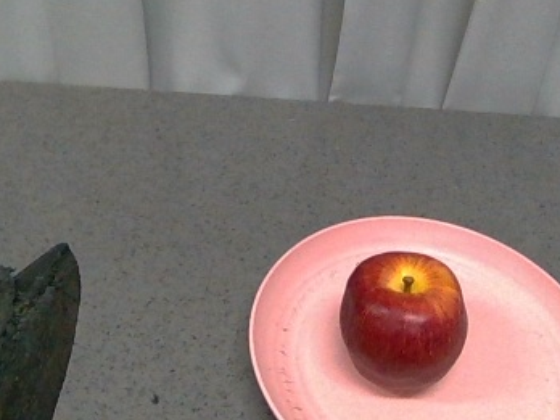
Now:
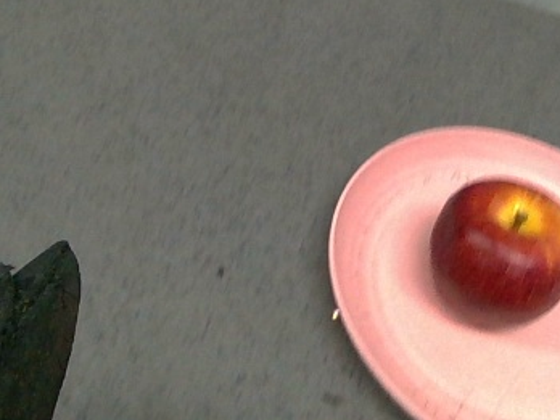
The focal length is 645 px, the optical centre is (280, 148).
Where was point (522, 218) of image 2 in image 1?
[409, 280]
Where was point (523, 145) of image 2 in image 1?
[411, 224]
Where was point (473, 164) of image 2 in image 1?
[371, 250]
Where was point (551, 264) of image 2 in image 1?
[441, 315]
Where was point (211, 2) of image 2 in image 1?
[114, 158]
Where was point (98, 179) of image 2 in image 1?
hidden
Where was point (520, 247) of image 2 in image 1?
[412, 306]
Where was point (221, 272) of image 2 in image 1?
[156, 400]
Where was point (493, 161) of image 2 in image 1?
[388, 244]
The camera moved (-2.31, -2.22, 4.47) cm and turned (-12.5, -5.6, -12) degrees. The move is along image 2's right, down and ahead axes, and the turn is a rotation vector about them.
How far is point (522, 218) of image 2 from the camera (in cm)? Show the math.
Match in image 1: (409, 280)
Lens distortion: small
Corrected for the turn = (409, 280) rotated by (12.5, 5.6, 12) degrees = (456, 170)
Disparity in x = 456 - 522 = -66 px
Pixels from centre = 456 - 280 = 176 px
Depth = (focal length * move right - pixels from centre * move ahead) / disparity = (645 * (-2.31) - 176 * 4.47) / (-66) = (-1489.95 - 786.72) / (-66) = -2276.67 / (-66) = 34.5 cm
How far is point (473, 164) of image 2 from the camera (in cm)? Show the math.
Match in image 1: (371, 250)
Lens distortion: small
Corrected for the turn = (371, 250) rotated by (12.5, 5.6, 12) degrees = (426, 133)
Disparity in x = 426 - 473 = -47 px
Pixels from centre = 426 - 280 = 146 px
Depth = (focal length * move right - pixels from centre * move ahead) / disparity = (645 * (-2.31) - 146 * 4.47) / (-47) = (-1489.95 - 652.62) / (-47) = -2142.57 / (-47) = 45.6 cm
